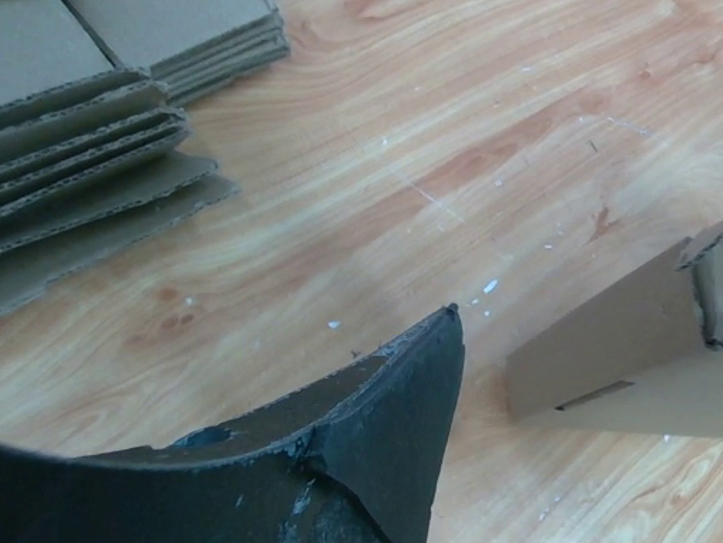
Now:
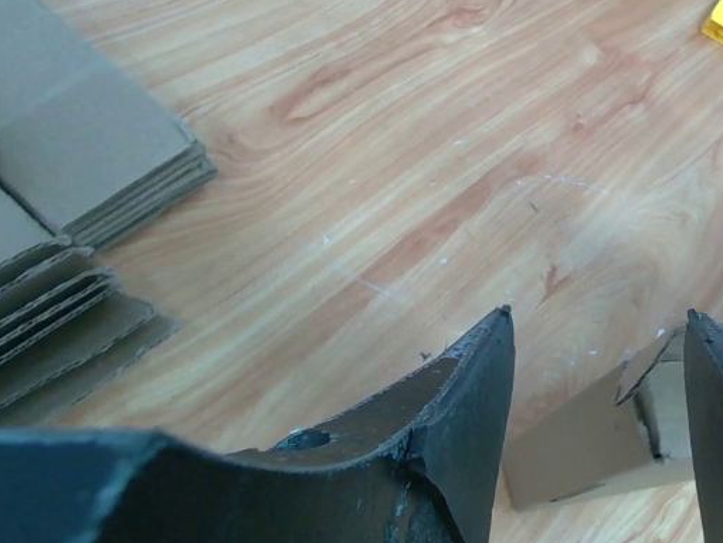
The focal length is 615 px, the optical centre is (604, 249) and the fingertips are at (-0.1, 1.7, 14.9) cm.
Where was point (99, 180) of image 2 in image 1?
[177, 32]
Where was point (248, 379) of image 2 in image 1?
[294, 263]
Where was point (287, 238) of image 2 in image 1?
[346, 133]
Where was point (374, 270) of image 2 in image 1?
[429, 179]
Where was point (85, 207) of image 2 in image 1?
[159, 57]
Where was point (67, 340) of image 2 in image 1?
[131, 180]
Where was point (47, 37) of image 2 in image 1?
out of view
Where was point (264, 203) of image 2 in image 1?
[328, 94]
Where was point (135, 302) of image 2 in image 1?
[197, 159]
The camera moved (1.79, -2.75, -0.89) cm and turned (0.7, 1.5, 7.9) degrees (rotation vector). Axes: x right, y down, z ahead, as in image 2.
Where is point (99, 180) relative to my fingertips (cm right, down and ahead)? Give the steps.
In image 1: (177, 32)
Lens distortion: small
Corrected for the turn = (177, 32) rotated by (-0.7, -1.5, -7.9) degrees = (128, 99)
Shift in y = 99 - 180 = -81 px
Pixels from centre = 99 - 249 = -150 px
Depth = (focal length * move down - pixels from centre * move ahead) / shift = (615 * (-2.75) - (-150) * (-0.89)) / (-81) = (-1691.25 - 133.5) / (-81) = -1824.75 / (-81) = 22.5 cm
Right of the camera ~ -18.8 cm
Down from the camera ~ -2.6 cm
Offset = (right, down, depth) - fingertips = (-18.8, -2.6, 22.5) - (-0.1, 1.7, 14.9) = (-18.7, -4.3, 7.6) cm
Is that point where the fingertips would close? no
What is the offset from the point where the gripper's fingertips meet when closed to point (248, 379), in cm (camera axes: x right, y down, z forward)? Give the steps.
In image 1: (294, 263)
Lens distortion: small
Corrected for the turn = (294, 263) rotated by (-0.7, -1.5, -7.9) degrees = (279, 315)
Shift in y = 315 - 379 = -64 px
Pixels from centre = 315 - 249 = 66 px
Depth = (focal length * move down - pixels from centre * move ahead) / shift = (615 * (-2.75) - 66 * (-0.89)) / (-64) = (-1691.25 - (-58.74)) / (-64) = -1632.51 / (-64) = 25.5 cm
Right of the camera = (x - centre x) * depth / focal length = (248 - 604) * 25.5 / 615 = -14.8 cm
Down from the camera = (y - centre y) * depth / focal length = (379 - 249) * 25.5 / 615 = 5.4 cm
Offset = (right, down, depth) - fingertips = (-14.8, 5.4, 25.5) - (-0.1, 1.7, 14.9) = (-14.7, 3.7, 10.6) cm
Is that point where the fingertips would close? no
